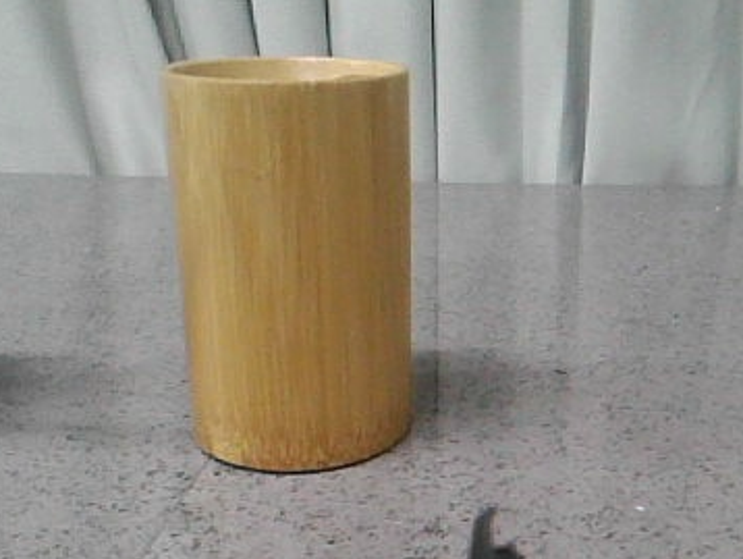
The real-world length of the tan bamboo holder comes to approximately 15 centimeters.
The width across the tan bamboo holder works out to 8 centimeters.
